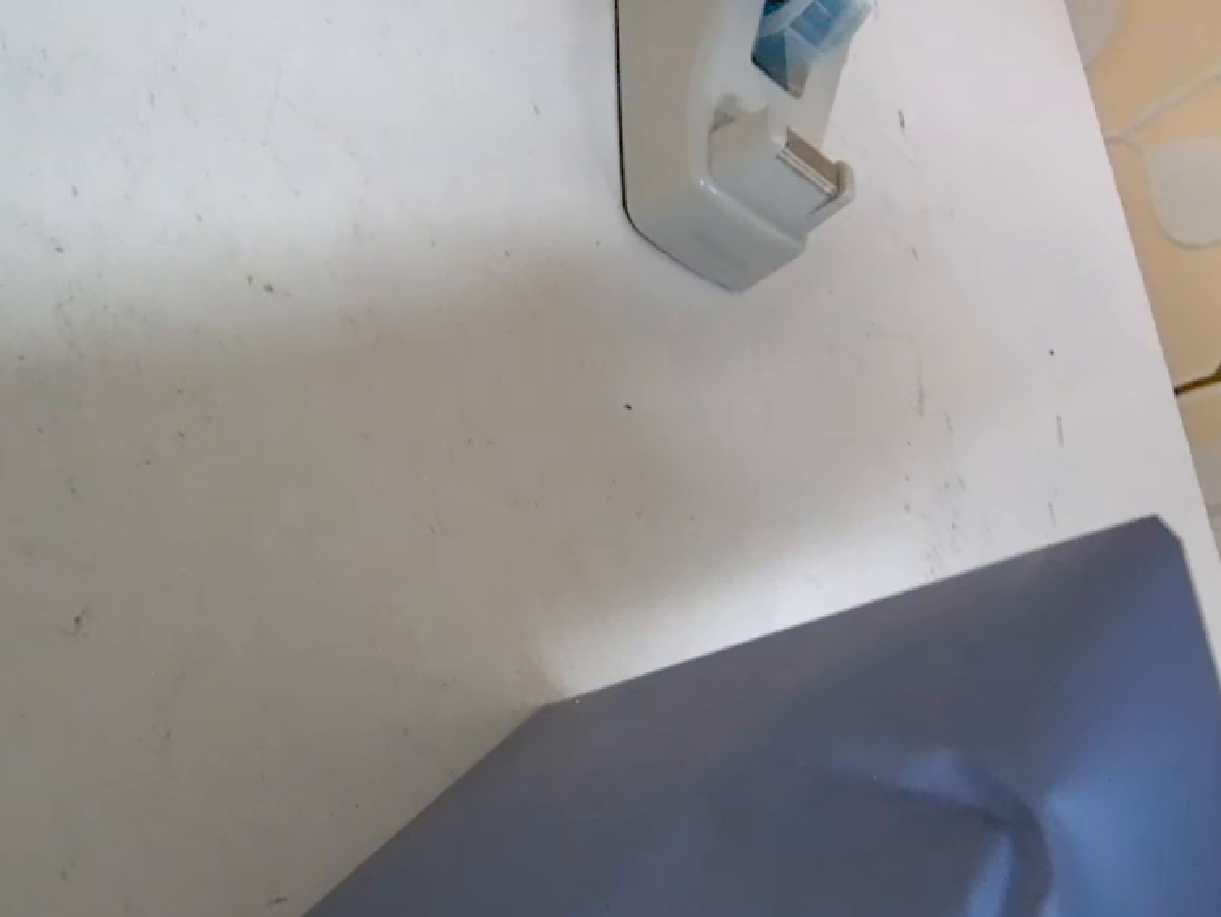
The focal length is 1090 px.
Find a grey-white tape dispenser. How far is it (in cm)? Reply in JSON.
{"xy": [729, 41], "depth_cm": 27.6}
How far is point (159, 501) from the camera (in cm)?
18.0
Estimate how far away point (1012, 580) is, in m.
0.145
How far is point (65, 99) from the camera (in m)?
0.183
